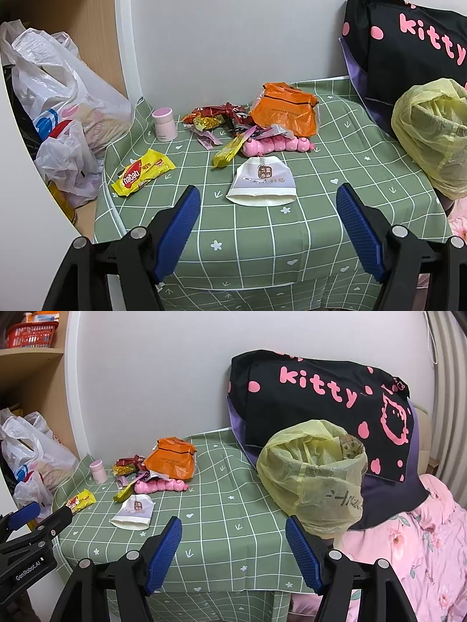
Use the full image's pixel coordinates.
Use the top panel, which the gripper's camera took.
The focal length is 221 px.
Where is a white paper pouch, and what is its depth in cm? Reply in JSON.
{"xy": [263, 187], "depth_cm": 31.7}
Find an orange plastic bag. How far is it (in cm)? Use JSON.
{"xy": [286, 113], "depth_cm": 45.5}
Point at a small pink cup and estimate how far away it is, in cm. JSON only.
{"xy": [164, 124], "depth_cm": 45.4}
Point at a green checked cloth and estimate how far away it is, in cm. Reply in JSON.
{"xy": [255, 227], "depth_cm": 27.5}
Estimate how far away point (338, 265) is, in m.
0.297
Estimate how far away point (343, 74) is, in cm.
59.2
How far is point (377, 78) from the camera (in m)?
0.477
